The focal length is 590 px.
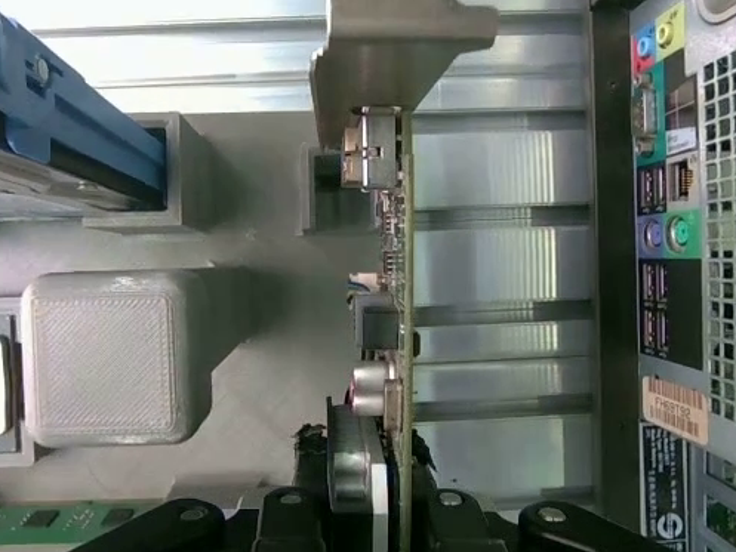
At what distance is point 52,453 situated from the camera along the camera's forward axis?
0.227 meters

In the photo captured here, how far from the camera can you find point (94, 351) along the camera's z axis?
3.63 inches

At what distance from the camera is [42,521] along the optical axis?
212 millimetres

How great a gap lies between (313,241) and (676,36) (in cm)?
14.7

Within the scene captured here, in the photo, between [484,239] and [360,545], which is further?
[484,239]

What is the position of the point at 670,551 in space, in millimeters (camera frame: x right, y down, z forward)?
(47, 43, 93)

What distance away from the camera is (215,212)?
23.2 centimetres

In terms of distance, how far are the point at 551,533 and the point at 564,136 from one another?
0.186m

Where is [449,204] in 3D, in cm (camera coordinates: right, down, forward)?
(3.3, -2.9, 24.4)

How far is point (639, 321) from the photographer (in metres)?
0.232

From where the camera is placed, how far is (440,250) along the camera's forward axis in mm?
245

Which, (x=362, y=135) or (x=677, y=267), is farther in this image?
(x=677, y=267)

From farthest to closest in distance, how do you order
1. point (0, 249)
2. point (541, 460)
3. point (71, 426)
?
1. point (541, 460)
2. point (0, 249)
3. point (71, 426)

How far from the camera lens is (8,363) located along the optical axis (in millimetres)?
213

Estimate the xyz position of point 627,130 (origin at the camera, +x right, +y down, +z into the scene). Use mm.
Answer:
(100, -56, 230)

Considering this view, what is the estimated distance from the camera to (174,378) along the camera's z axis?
9.4 cm

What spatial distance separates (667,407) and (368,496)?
5.89 inches

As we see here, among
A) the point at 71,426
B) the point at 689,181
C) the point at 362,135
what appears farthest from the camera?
the point at 689,181

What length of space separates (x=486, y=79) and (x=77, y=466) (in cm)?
23.1

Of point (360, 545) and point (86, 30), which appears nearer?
point (360, 545)

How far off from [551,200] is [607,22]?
7.0 centimetres

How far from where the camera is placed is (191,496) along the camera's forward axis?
224 millimetres

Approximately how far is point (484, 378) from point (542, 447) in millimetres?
38
